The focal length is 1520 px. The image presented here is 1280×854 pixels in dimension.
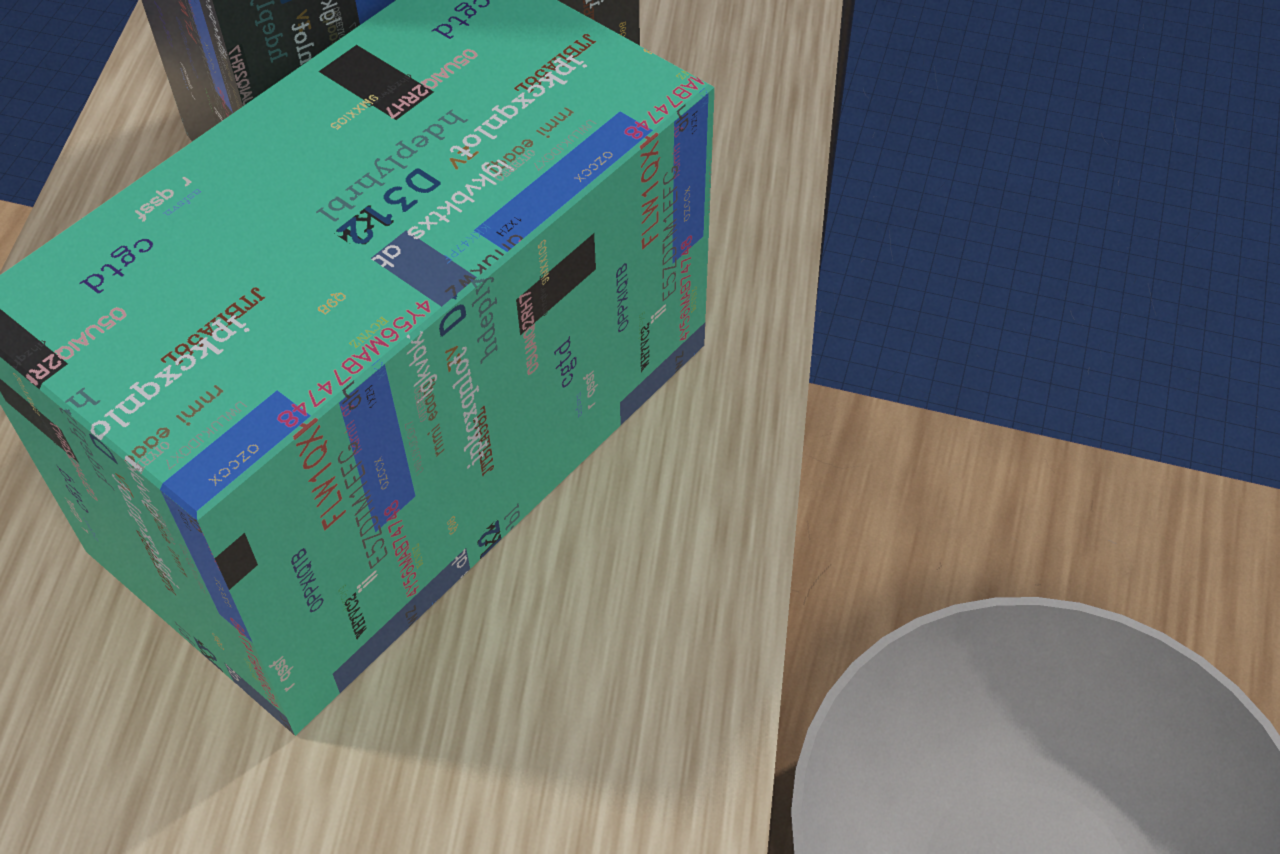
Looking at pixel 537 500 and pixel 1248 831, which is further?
pixel 1248 831

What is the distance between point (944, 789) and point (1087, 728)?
0.053 meters

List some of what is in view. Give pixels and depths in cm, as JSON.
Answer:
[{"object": "box", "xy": [364, 328], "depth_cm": 24.2}]

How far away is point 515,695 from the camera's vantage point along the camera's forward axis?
28.8cm

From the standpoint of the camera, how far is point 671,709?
0.286m

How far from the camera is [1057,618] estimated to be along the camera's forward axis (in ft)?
1.659

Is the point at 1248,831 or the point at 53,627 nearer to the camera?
the point at 53,627

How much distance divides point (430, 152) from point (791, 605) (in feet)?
1.075

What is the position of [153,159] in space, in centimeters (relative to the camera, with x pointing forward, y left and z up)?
(37.3, 11.9, 6.6)

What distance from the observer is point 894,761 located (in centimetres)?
50.7

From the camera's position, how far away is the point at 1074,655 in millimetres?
511

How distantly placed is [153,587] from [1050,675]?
331mm

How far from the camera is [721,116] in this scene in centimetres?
38.1

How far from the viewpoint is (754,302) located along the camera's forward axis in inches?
13.57

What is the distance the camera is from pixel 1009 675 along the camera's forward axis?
516 mm

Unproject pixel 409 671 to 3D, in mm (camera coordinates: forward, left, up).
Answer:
(291, 44, -47)

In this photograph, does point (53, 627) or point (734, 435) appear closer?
point (53, 627)

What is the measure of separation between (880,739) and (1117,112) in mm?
1557
